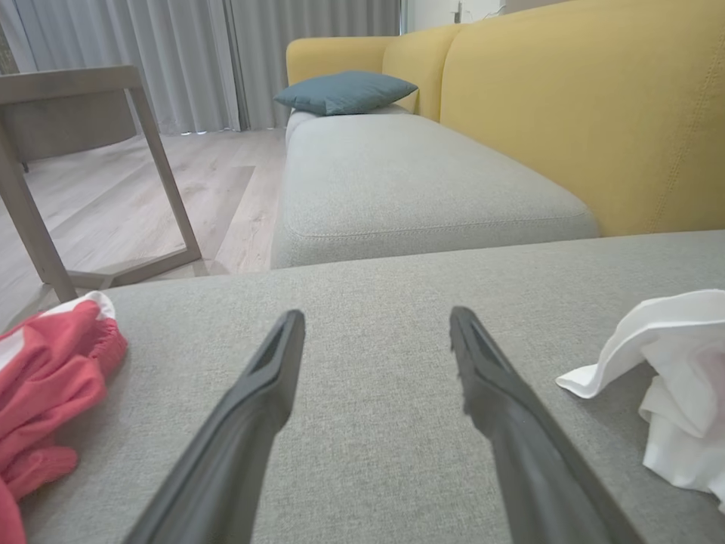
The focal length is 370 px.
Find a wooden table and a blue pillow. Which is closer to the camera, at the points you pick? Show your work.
Wooden table: pixel (21, 113), depth ≈ 66.4 cm
Blue pillow: pixel (344, 90), depth ≈ 153.8 cm
Comparison: 66.4 < 153.8
Closer: wooden table
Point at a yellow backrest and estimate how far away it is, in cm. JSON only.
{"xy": [647, 99], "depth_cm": 56.7}
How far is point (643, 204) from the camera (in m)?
0.607
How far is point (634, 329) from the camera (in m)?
0.175
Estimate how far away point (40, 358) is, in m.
0.195
